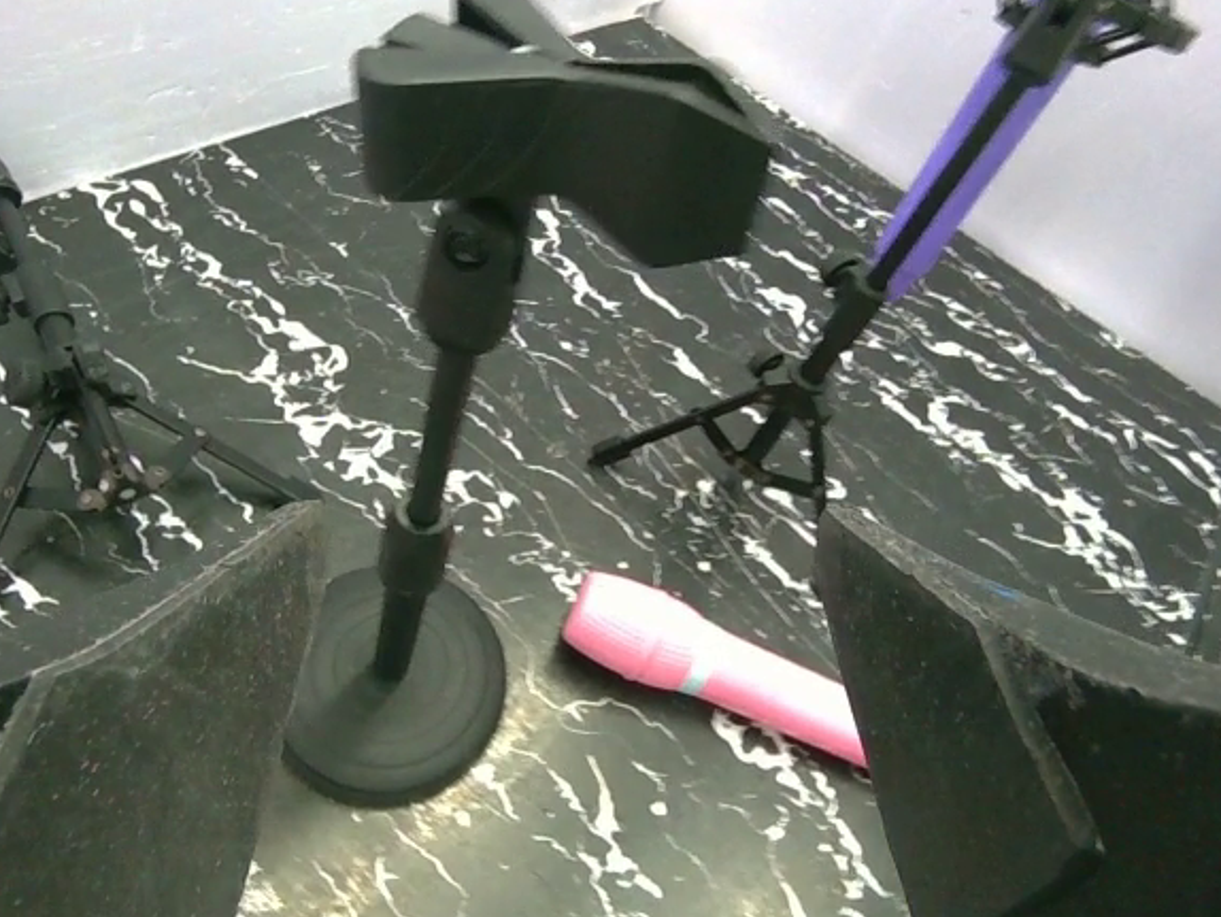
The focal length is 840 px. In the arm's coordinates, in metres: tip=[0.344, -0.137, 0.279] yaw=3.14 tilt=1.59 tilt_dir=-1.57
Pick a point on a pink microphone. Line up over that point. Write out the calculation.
Pink microphone: pixel (628, 626)
Spot straight below the gripper: (415, 870)
Offset right in the picture ≈ 0.083 m
Offset up in the picture ≈ 0.100 m
Picture right, in the arm's axes = (cos(yaw), sin(yaw)) = (cos(3.14), sin(3.14)) = (-1.000, 0.002)
Picture up, in the arm's axes = (-sin(yaw), cos(yaw)) = (-0.002, -1.000)
Move = offset right × picture right + offset up × picture up = 0.083 × (-1.000, 0.002) + 0.100 × (-0.002, -1.000) = (-0.083, -0.100) m
New position = tip + move = (0.344, -0.137) + (-0.083, -0.100) = (0.261, -0.237) m
Length of the move = √((-0.083)² + (-0.100)²) = 0.130 m
Lined up before moving (within 0.02 m)? 0.130 ≥ 0.02, so no
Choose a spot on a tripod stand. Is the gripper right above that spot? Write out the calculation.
Tripod stand: pixel (71, 384)
Spot straight below the gripper: (415, 870)
Offset right in the picture ≈ -0.185 m
Offset up in the picture ≈ 0.175 m
Picture right, in the arm's axes = (cos(yaw), sin(yaw)) = (cos(3.14), sin(3.14)) = (-1.000, 0.002)
Picture up, in the arm's axes = (-sin(yaw), cos(yaw)) = (-0.002, -1.000)
Move = offset right × picture right + offset up × picture up = -0.185 × (-1.000, 0.002) + 0.175 × (-0.002, -1.000) = (0.185, -0.175) m
New position = tip + move = (0.344, -0.137) + (0.185, -0.175) = (0.529, -0.312) m
Length of the move = √(0.185² + (-0.175)²) = 0.255 m
Lined up (within 0.02 m)? 0.255 ≥ 0.02, so no
